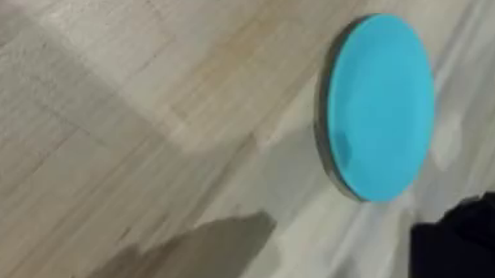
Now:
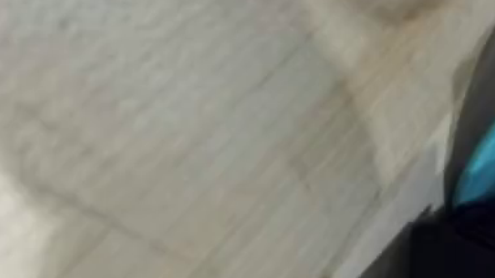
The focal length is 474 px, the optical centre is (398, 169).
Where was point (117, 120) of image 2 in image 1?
[72, 83]
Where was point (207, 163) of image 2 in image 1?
[120, 105]
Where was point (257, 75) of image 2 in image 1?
[139, 64]
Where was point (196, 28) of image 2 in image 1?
[101, 44]
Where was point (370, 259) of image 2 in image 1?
[259, 179]
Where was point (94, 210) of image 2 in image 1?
[67, 120]
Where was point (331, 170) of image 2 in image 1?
[205, 116]
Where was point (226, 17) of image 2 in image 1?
[116, 39]
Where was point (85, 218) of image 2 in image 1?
[64, 123]
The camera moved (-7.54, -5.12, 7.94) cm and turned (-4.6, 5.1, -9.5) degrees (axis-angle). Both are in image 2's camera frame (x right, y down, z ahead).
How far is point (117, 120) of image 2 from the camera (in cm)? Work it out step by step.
Same point in image 1: (72, 83)
Lens distortion: small
Without the rotation = (72, 83) rotated by (4.6, -5.1, 9.5) degrees = (21, -26)
Disparity in y = -26 - 120 = -146 px
Pixels from centre = -26 - 169 = -195 px
Depth = (focal length × move down - pixels from centre × move ahead) / disparity = (474 × (-5.12) - (-195) × 7.94) / (-146) = (-2426.88 - (-1548.3)) / (-146) = -878.58 / (-146) = 6.0 cm
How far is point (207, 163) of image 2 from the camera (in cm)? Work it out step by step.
Same point in image 1: (120, 105)
Lens distortion: small
Without the rotation = (120, 105) rotated by (4.6, -5.1, 9.5) degrees = (73, 8)
Disparity in y = 8 - 163 = -155 px
Pixels from centre = 8 - 169 = -161 px
Depth = (focal length × move down - pixels from centre × move ahead) / disparity = (474 × (-5.12) - (-161) × 7.94) / (-155) = (-2426.88 - (-1278.34)) / (-155) = -1148.54 / (-155) = 7.4 cm
